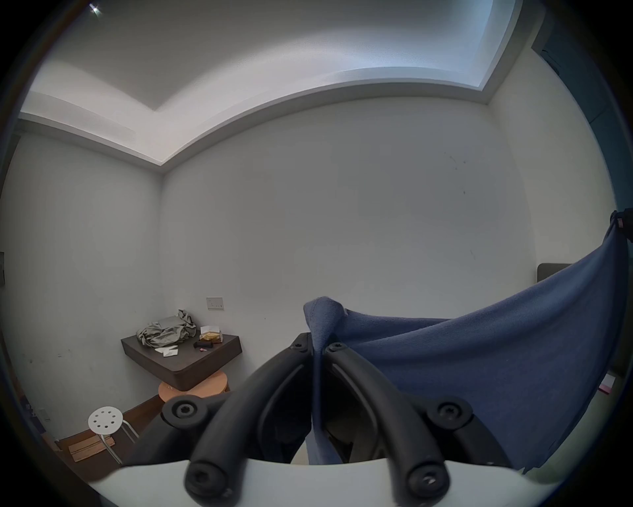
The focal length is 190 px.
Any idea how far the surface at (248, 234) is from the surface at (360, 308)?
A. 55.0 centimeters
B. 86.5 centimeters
B

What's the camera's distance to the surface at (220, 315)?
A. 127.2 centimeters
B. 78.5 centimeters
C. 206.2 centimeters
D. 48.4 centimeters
A

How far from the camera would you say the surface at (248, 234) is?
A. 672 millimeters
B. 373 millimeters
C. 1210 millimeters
C

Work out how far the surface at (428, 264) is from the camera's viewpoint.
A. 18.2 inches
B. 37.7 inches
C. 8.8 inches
B

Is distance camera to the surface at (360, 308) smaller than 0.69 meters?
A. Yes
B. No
B

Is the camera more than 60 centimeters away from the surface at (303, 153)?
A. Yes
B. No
A

